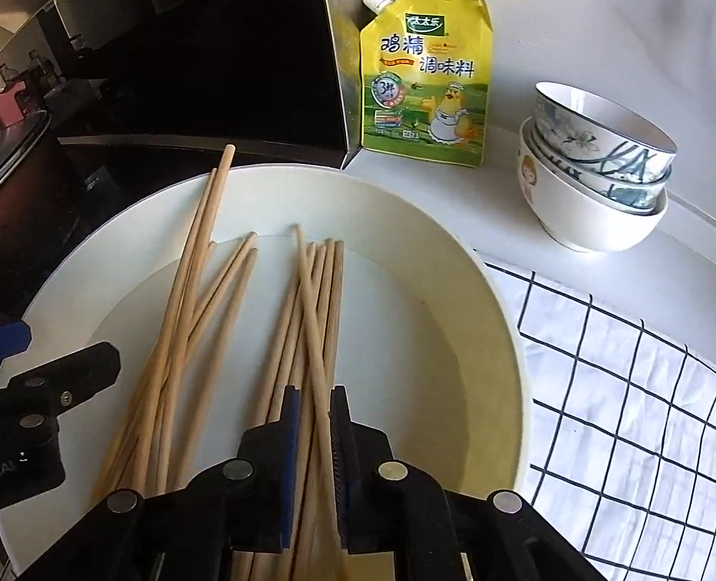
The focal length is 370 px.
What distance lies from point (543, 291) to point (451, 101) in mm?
192

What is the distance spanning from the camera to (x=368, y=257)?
0.24m

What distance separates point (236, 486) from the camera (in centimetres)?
6.7

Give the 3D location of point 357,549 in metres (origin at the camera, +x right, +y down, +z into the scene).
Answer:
(0.002, 0.055, 0.064)

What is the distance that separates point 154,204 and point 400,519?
0.24 metres

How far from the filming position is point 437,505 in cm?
6.6

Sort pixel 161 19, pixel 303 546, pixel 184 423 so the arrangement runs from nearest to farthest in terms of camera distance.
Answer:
1. pixel 303 546
2. pixel 184 423
3. pixel 161 19

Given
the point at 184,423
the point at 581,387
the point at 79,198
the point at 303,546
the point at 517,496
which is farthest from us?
the point at 79,198

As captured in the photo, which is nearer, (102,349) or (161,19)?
(102,349)

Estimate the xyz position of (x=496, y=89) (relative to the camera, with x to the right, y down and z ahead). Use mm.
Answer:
(135, -190, 293)

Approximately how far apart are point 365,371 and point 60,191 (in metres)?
0.28

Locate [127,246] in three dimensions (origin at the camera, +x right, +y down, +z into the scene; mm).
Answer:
(-163, -34, 224)

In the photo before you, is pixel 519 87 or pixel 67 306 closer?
pixel 67 306

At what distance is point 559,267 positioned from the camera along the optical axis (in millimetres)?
268

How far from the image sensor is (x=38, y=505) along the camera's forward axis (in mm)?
124

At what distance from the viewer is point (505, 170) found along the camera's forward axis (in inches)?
13.38

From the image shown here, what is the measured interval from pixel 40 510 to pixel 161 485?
0.09 meters

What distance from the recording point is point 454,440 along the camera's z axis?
171 mm

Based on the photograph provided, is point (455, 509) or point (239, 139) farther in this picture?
point (239, 139)

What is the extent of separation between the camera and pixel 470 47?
0.878 feet

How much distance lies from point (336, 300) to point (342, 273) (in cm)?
2.1

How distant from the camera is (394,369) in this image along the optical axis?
0.20 meters

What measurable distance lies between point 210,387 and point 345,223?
0.427 feet
